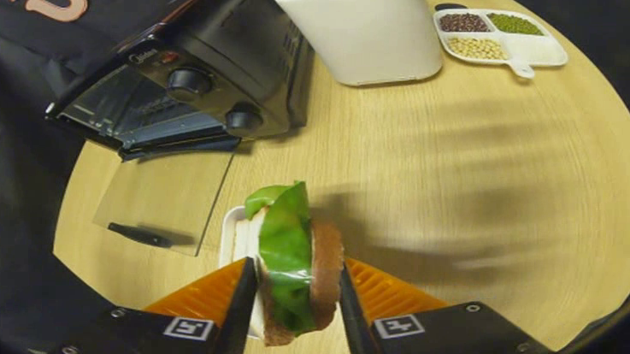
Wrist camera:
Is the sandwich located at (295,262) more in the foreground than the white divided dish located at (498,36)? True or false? True.
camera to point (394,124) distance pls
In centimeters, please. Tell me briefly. Along the camera's viewing axis, point (394,124) is 29.4 cm out.
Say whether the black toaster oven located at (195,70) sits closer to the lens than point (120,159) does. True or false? True.
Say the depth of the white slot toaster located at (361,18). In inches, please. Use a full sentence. Seen from the camera, the white slot toaster located at (361,18) lies at a depth of 8.6 in.
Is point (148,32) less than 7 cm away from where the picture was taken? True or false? False.
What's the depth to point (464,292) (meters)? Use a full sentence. In this image, the depth of point (464,292) is roughly 0.200 m.
